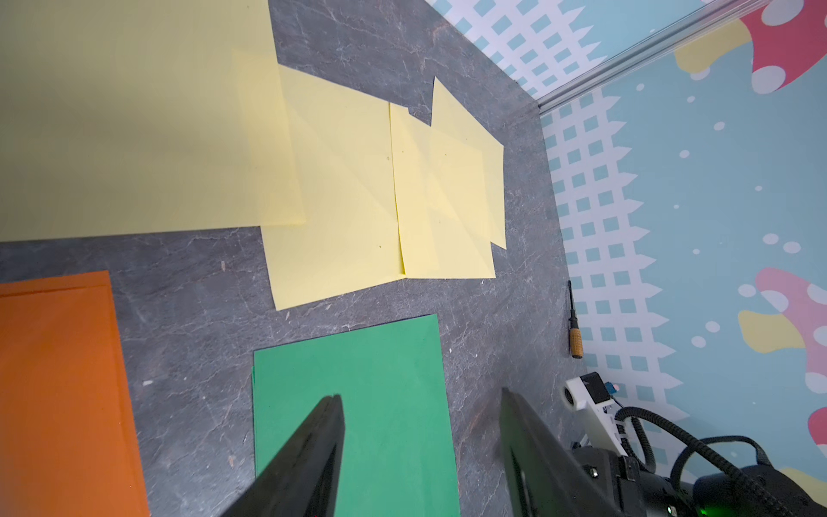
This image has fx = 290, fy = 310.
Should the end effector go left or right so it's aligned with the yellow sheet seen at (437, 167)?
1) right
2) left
1)
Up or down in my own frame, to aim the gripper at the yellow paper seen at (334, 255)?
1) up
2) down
2)
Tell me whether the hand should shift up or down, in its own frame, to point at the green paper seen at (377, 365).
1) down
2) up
1)
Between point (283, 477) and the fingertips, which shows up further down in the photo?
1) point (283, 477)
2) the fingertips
1)
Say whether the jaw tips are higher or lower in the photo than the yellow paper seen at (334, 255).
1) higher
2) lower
2)
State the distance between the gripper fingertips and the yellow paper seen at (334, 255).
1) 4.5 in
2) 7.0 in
2)
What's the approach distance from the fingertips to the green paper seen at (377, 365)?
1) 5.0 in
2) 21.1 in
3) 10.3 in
1)
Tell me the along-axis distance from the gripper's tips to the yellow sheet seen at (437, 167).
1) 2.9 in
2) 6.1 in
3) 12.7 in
3)
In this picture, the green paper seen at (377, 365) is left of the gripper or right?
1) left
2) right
1)
